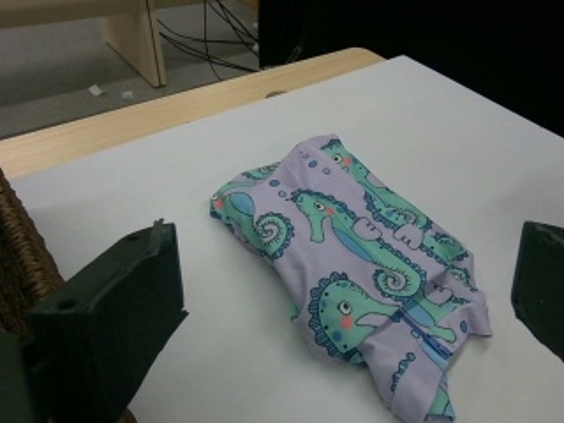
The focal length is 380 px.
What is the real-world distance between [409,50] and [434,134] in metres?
0.84

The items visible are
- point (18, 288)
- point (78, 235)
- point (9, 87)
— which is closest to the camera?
point (18, 288)

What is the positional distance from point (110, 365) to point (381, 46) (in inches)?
53.90

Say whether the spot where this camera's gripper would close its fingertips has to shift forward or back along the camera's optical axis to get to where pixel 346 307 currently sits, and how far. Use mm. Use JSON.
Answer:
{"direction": "forward", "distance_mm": 135}

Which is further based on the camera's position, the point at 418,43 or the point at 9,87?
the point at 9,87

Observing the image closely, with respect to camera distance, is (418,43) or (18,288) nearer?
(18,288)

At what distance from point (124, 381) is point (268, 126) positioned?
0.41 metres

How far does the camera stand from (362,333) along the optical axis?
0.789 feet

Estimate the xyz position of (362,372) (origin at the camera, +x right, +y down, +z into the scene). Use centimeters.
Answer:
(5.6, 11.1, 25.8)

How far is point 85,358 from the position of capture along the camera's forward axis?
6.4 centimetres

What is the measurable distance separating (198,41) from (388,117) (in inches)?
71.68

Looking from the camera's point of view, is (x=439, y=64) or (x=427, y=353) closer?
(x=427, y=353)

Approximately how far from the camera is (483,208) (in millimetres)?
380

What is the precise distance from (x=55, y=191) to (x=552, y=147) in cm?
56.7

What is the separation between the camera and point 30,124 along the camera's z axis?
153.3 centimetres

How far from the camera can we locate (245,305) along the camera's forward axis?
29.0 centimetres

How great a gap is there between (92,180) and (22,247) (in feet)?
0.74

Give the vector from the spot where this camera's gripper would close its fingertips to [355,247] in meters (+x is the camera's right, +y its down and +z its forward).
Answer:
(0.035, 0.019, 0.170)

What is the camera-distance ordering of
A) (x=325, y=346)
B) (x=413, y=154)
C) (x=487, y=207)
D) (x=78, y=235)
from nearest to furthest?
1. (x=325, y=346)
2. (x=78, y=235)
3. (x=487, y=207)
4. (x=413, y=154)

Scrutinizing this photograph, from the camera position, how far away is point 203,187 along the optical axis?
37.6 cm

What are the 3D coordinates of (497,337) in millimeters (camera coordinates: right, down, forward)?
(167, 98, 280)

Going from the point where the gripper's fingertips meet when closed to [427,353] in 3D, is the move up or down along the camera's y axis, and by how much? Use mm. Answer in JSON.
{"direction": "down", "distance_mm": 87}

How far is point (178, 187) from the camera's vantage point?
0.38 m

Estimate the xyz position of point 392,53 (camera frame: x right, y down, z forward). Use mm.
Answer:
(364, -519, 1227)

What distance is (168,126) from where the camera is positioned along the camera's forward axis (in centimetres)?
47.7

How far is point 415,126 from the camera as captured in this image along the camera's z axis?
47.9cm

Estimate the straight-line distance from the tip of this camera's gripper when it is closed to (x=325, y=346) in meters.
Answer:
0.15
